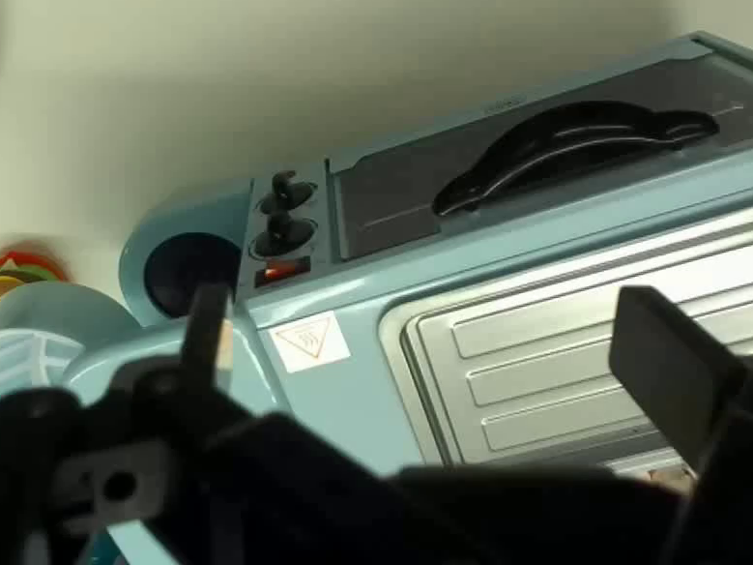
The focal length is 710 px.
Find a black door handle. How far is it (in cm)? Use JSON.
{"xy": [586, 135], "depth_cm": 33.8}
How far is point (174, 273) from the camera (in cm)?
54.9
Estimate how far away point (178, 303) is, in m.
0.559
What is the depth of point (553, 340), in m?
0.370
